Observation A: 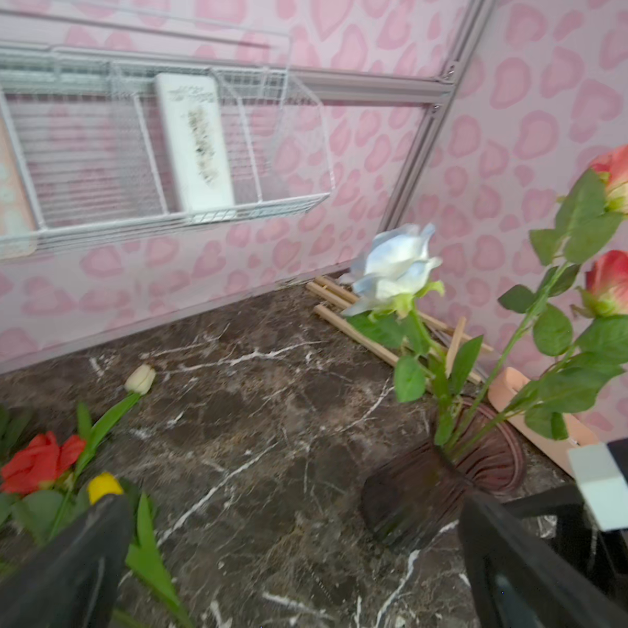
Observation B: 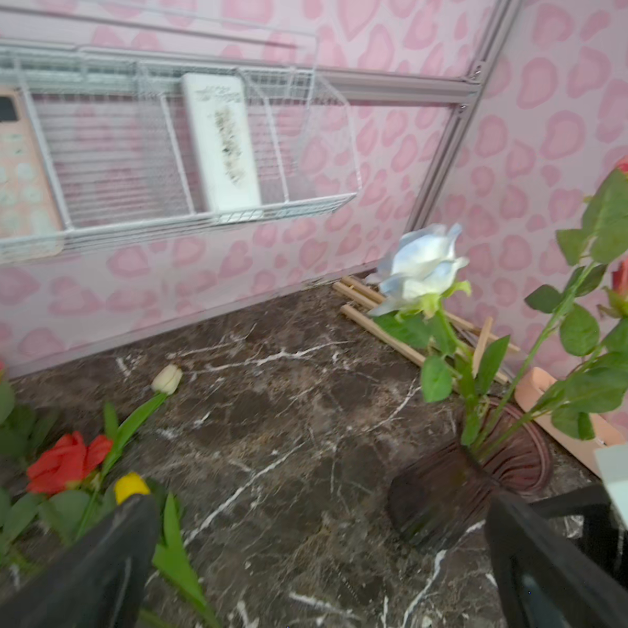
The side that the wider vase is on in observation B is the right.
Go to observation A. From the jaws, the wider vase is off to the right as seen in the photo.
